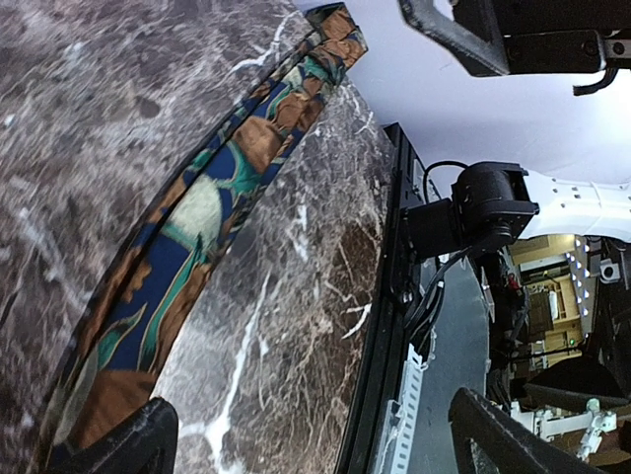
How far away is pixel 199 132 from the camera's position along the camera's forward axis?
0.633ft

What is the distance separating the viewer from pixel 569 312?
3289mm

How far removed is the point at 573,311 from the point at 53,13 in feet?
15.793

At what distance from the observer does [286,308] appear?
0.215m

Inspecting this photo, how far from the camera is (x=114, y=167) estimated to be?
0.473ft

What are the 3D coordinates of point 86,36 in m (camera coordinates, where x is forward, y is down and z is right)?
(0.137, -0.112, -0.123)

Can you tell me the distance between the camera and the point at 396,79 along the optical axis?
0.460 meters

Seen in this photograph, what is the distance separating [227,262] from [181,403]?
0.081 metres

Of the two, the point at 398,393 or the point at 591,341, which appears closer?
the point at 398,393

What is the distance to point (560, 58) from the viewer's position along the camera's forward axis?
0.110 metres

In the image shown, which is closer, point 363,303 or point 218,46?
point 218,46

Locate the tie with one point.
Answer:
(212, 217)

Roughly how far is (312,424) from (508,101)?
0.494m

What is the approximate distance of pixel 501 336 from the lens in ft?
9.870

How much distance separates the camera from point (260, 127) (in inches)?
8.75

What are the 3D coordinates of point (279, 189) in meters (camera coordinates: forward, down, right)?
(0.240, -0.035, -0.020)

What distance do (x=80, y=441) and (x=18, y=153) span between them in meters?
0.120

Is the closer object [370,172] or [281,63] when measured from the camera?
[281,63]
